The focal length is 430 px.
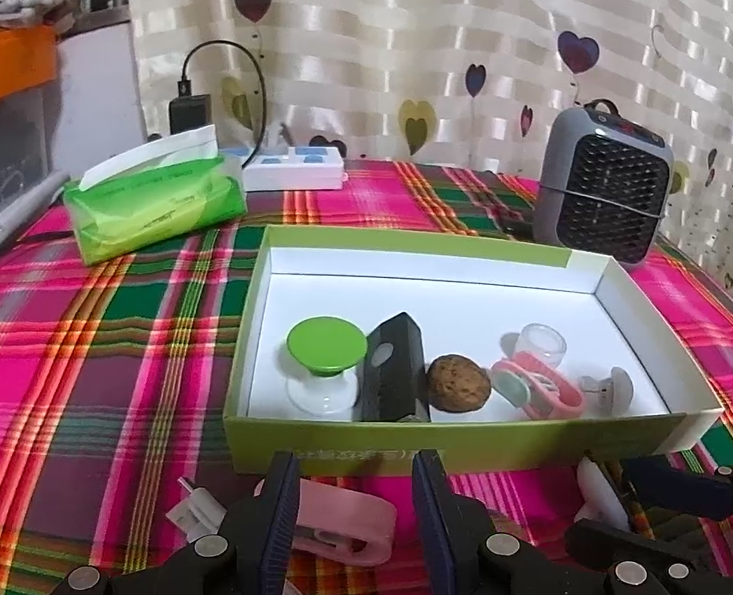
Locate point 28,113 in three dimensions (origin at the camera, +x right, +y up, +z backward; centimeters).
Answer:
(-42.4, 25.5, -38.8)

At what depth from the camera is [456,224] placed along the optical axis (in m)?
0.381

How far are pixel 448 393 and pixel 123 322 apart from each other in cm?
18.4

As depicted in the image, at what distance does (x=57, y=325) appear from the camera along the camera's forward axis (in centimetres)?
21.4

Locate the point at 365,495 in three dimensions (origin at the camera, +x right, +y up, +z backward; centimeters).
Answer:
(0.0, -6.5, -13.0)

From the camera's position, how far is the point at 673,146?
0.576 m

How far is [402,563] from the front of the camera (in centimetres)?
13.1

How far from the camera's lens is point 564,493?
15.9 cm

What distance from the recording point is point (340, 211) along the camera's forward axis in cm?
36.6

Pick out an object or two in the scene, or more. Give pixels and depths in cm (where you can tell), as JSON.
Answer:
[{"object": "grey heater", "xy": [601, 185], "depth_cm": 30.2}, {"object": "walnut", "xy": [458, 383], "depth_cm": 18.0}, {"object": "black bar", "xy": [391, 367], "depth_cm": 17.9}, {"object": "pink clip", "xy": [349, 525], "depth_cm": 11.9}, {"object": "green-and-white box", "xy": [426, 444]}, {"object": "green tissue pack", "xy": [153, 206], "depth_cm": 28.9}]

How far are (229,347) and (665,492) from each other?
8.68 inches

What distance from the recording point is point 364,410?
0.171 m

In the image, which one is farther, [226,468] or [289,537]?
[226,468]

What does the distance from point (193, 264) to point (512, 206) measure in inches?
13.24

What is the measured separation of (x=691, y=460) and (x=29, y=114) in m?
0.729

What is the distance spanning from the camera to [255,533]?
0.078 m

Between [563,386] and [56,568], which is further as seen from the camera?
[563,386]

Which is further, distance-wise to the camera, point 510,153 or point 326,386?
point 510,153
